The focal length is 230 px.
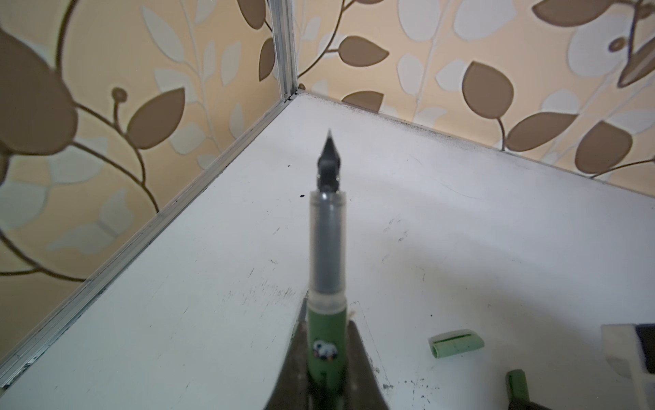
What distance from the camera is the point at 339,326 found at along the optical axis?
2.47 inches

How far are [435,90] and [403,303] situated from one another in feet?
1.292

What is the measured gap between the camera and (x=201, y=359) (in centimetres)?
24.4

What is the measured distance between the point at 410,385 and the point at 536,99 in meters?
0.476

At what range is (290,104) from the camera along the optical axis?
0.533 metres

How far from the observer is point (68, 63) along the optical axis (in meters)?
0.215

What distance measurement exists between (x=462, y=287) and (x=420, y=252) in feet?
0.208

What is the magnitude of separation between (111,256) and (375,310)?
36.5cm

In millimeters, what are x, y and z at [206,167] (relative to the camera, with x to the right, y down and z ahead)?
(-221, -63, 421)

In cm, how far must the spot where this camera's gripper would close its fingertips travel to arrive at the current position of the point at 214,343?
22.2

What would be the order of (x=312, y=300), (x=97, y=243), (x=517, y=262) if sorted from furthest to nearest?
(x=517, y=262) → (x=97, y=243) → (x=312, y=300)

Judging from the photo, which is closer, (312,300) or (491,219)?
(312,300)

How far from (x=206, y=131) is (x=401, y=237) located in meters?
0.360

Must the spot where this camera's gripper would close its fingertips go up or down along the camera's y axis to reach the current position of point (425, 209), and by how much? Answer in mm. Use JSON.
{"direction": "up", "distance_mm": 42}

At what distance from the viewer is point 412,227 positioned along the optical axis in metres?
0.346

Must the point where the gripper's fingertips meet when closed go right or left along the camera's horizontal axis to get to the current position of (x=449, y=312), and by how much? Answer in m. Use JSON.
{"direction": "right", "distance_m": 0.149}

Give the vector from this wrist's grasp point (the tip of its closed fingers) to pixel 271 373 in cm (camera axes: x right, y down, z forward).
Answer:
(-5.7, 11.5, 14.3)

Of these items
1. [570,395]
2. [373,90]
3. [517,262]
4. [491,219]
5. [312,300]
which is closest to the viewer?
[312,300]

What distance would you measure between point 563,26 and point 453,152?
212 mm

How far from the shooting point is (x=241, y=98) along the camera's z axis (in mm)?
440

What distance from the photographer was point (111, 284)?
293 mm

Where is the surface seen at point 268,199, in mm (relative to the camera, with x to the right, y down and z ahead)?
(-95, -7, 371)

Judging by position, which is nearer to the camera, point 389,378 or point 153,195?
point 389,378

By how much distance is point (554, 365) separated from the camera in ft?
0.818

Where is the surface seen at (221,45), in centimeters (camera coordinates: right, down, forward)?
(-16.5, -23.4, 36.0)

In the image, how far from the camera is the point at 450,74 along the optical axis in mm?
431

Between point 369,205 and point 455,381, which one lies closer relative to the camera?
point 455,381
